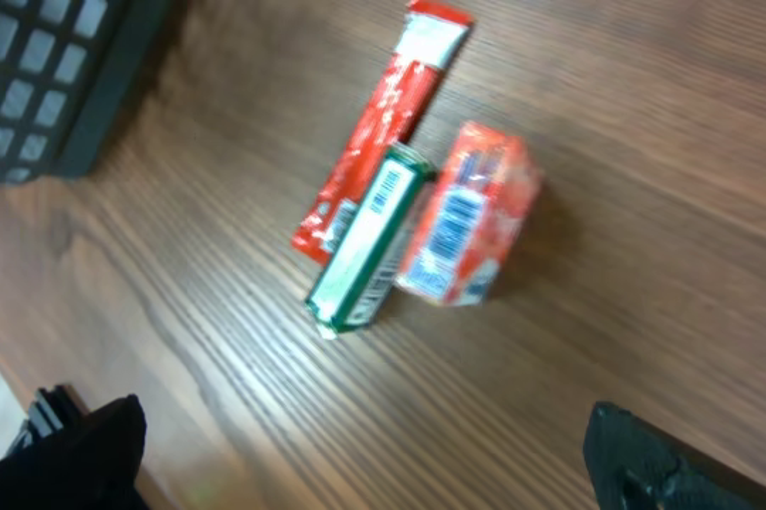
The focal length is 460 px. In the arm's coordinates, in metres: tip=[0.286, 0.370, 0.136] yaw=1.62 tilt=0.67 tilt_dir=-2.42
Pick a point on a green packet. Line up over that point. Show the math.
Green packet: at (355, 282)
Spot straight below the gripper: (496, 346)
Gap right in the image: about -0.063 m
Gap up in the image: about 0.031 m
Image right, in the arm's axes = (cos(yaw), sin(yaw)) = (cos(1.62), sin(1.62)) = (-0.049, 0.999)
Image up, in the arm's axes = (-sin(yaw), cos(yaw)) = (-0.999, -0.049)
Move = gap right * image right + gap up * image up = -0.063 * (-0.049, 0.999) + 0.031 * (-0.999, -0.049) = (-0.028, -0.064) m
New position = tip + move = (0.286, 0.370) + (-0.028, -0.064) = (0.258, 0.306) m
Length of the move = sqrt((-0.028)^2 + (-0.064)^2) = 0.070 m
Lined up before the move (within 0.02 m)? 0.070 >= 0.02, so no
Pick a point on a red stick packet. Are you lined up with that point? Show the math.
Red stick packet: at (436, 30)
Spot straight below the gripper: (496, 346)
Gap right in the image: about -0.027 m
Gap up in the image: about 0.164 m
Image right, in the arm's axes = (cos(yaw), sin(yaw)) = (cos(1.62), sin(1.62)) = (-0.049, 0.999)
Image up, in the arm's axes = (-sin(yaw), cos(yaw)) = (-0.999, -0.049)
Move = gap right * image right + gap up * image up = -0.027 * (-0.049, 0.999) + 0.164 * (-0.999, -0.049) = (-0.163, -0.035) m
New position = tip + move = (0.286, 0.370) + (-0.163, -0.035) = (0.123, 0.335) m
Length of the move = sqrt((-0.163)^2 + (-0.035)^2) = 0.167 m
Lined up (within 0.02 m)? 0.167 >= 0.02, so no
